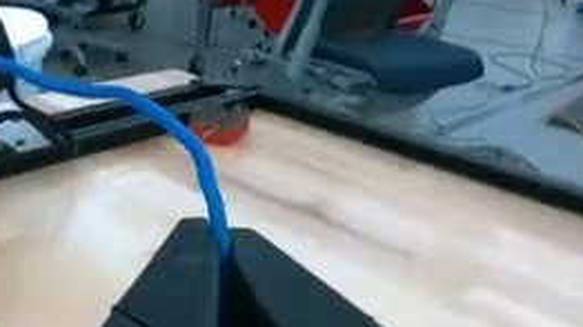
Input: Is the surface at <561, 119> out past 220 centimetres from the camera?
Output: Yep
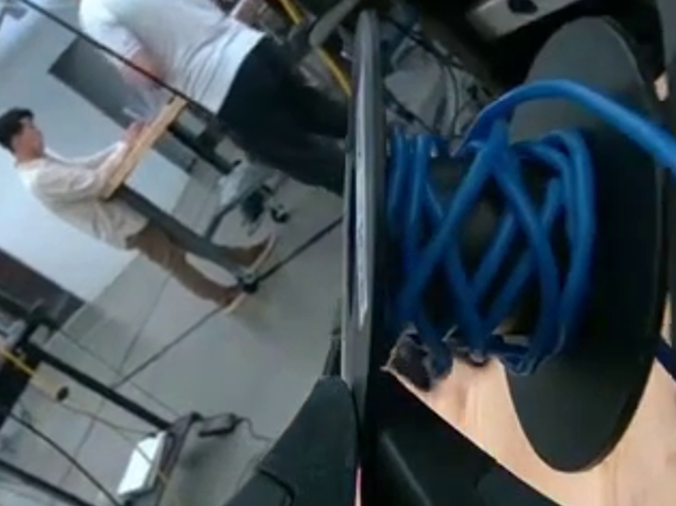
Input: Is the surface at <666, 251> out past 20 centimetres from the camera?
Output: Nope
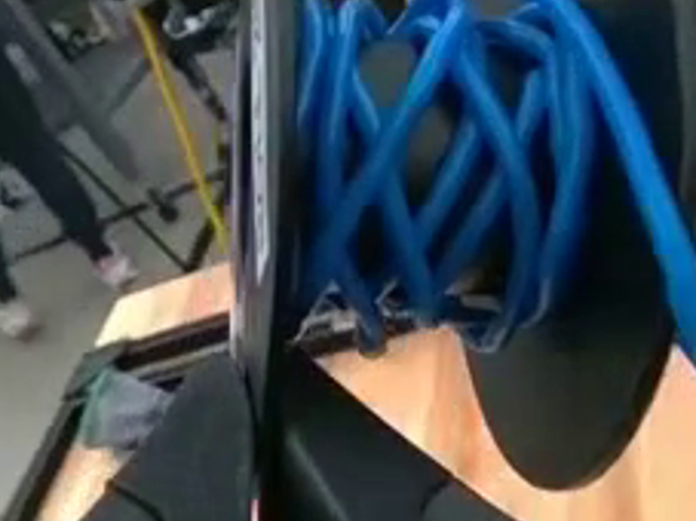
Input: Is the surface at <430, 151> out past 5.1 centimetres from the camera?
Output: Yep
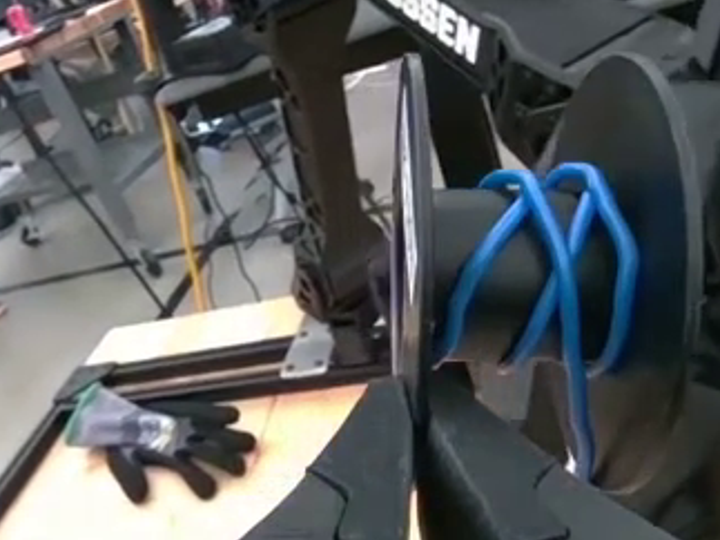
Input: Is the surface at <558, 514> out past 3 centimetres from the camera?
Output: Yep
